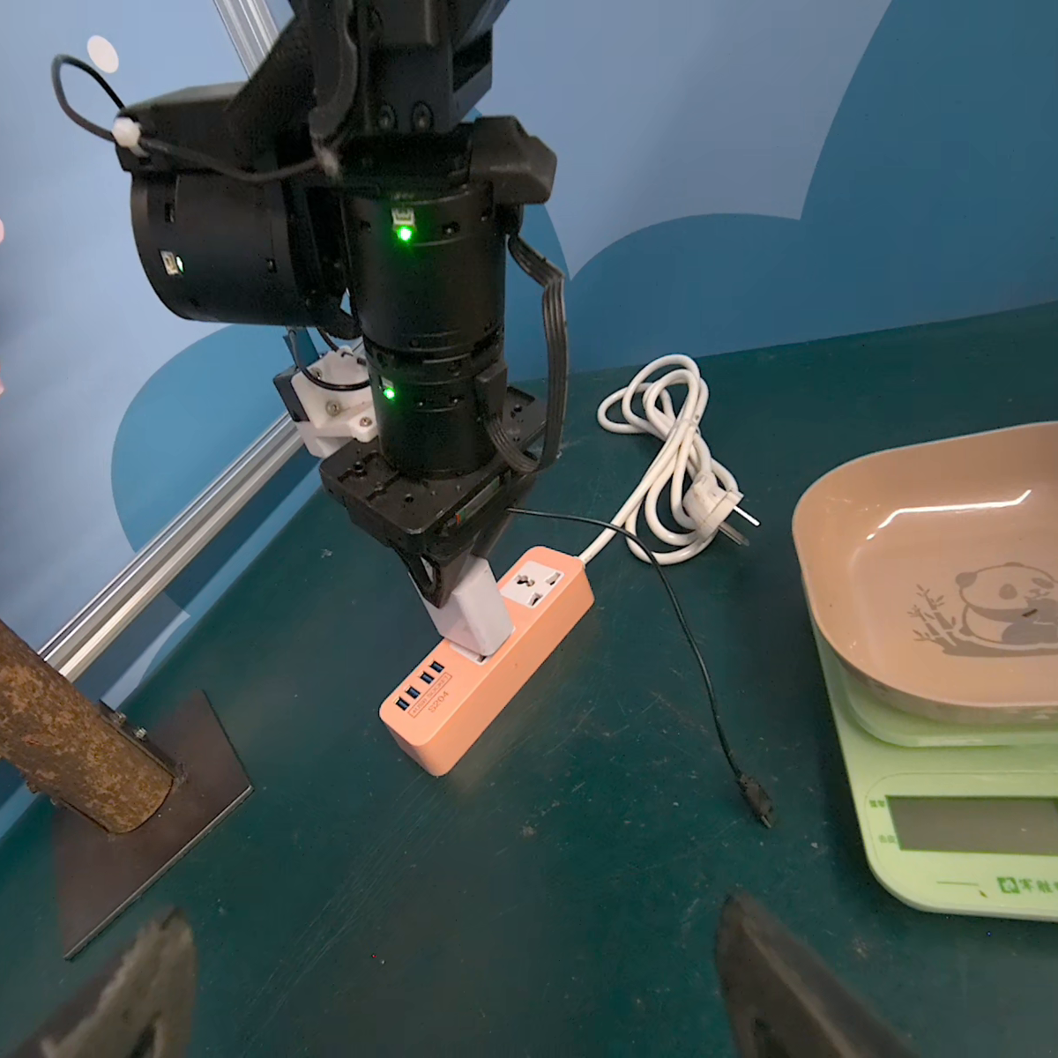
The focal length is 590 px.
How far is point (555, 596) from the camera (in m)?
0.368
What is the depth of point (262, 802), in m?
0.381
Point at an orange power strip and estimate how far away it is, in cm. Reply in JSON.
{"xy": [440, 711], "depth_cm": 33.7}
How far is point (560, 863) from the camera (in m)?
0.284
